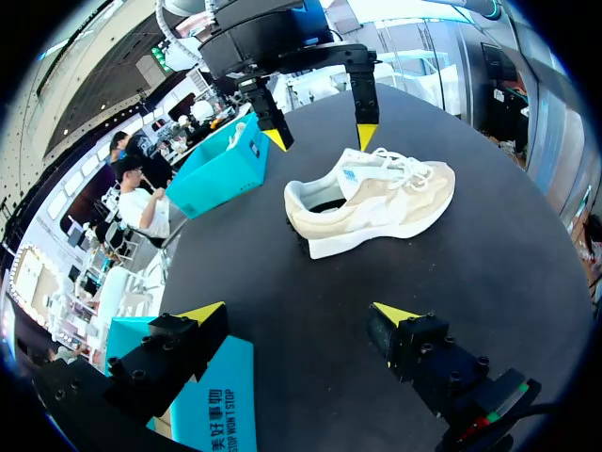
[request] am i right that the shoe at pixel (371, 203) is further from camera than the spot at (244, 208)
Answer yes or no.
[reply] No
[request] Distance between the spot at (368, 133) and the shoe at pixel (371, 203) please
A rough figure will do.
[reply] ~10 centimeters
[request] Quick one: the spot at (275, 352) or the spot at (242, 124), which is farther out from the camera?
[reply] The spot at (242, 124) is deeper.
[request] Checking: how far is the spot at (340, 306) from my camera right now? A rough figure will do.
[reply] Roughly 26 centimeters.
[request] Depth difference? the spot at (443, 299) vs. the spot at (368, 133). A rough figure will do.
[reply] It's 4 centimeters deeper.
